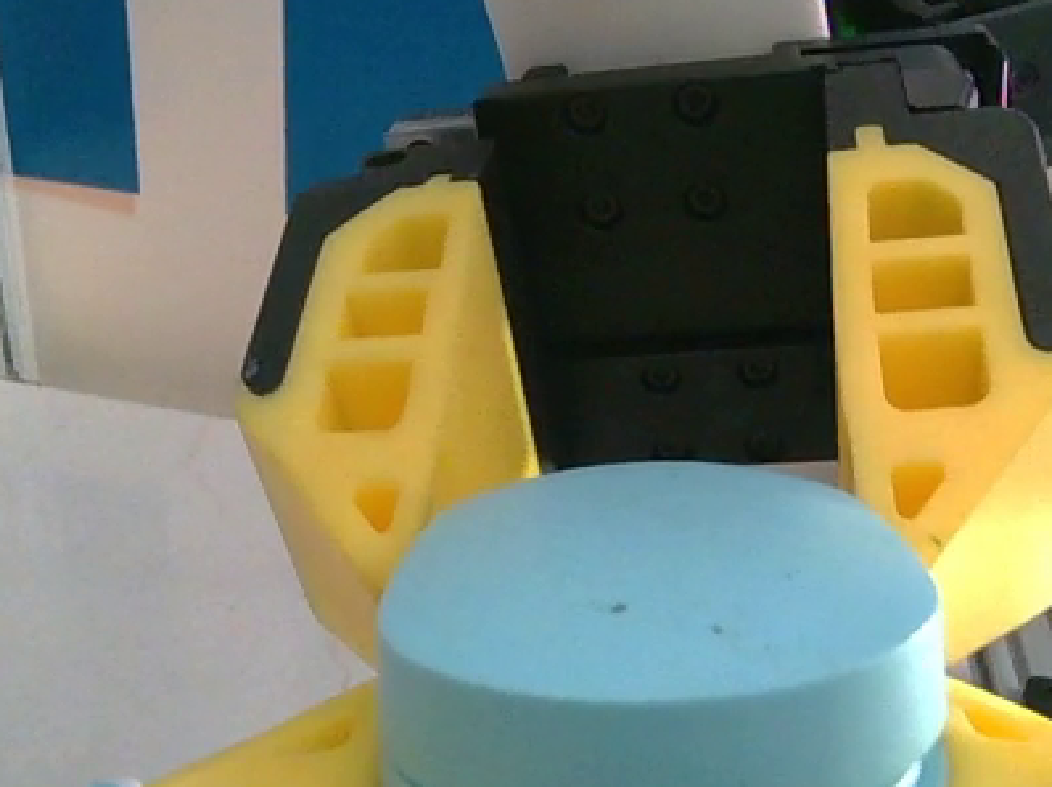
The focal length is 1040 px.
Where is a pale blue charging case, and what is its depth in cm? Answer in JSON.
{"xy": [662, 703], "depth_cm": 5.9}
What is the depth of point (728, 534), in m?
0.08
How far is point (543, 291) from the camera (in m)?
0.16
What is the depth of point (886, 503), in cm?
9.8
